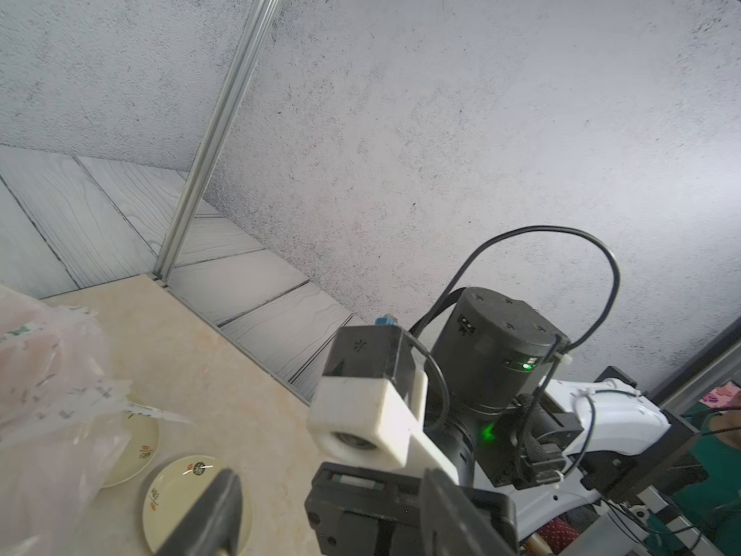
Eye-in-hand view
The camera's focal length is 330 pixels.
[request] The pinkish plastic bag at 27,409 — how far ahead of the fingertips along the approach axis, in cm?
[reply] 10.2 centimeters.
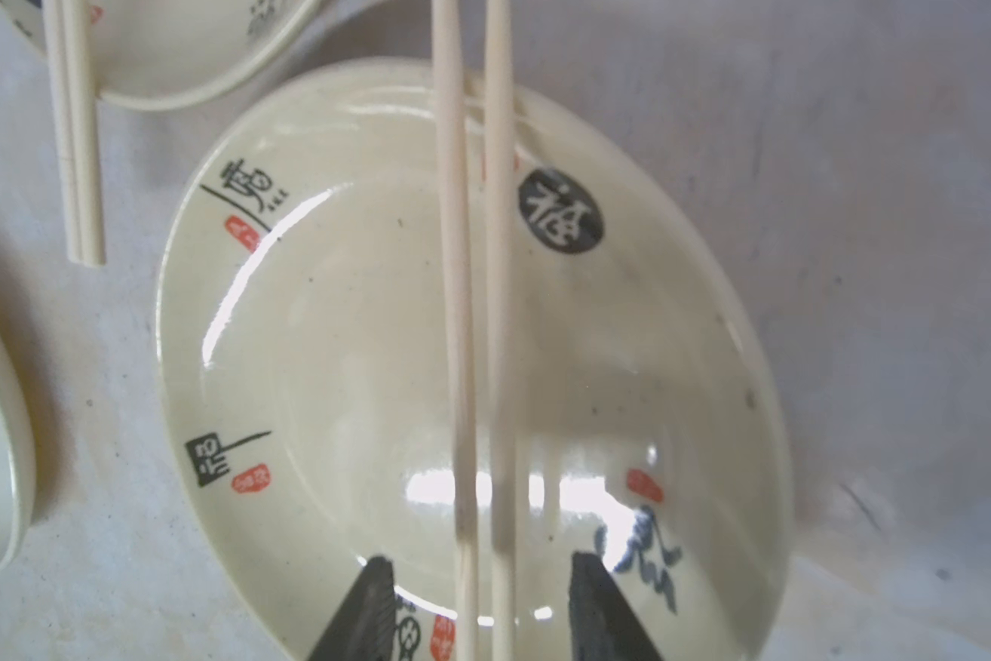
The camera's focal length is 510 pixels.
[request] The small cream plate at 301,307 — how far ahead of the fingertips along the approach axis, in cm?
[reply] 4.7 centimeters.
